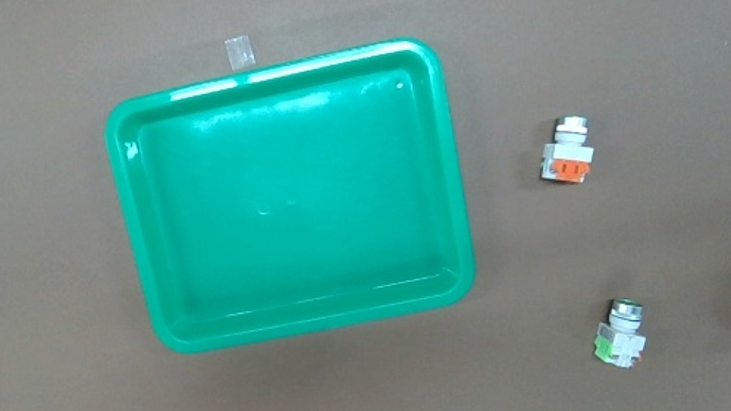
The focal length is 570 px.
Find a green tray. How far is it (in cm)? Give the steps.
Pixel: (291, 191)
Edge pixels: (129, 231), (457, 165)
Apparent size = sqrt((457 - 129)^2 + (231 - 165)^2) = 335 px
Actual size ≈ 32.4 cm
Depth = focal length * actual size / apparent size = 570 * 32.4 / 335 = 55.1 cm
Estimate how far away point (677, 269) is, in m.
0.580
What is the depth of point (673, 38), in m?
0.538
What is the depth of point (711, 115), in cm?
54.9
